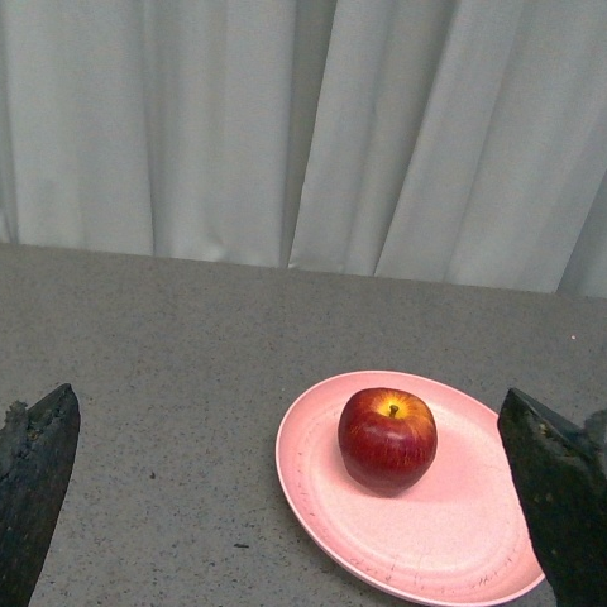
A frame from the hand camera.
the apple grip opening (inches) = 2.9
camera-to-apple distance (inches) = 15.1
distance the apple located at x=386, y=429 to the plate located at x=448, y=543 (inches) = 3.9
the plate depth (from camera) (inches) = 15.0
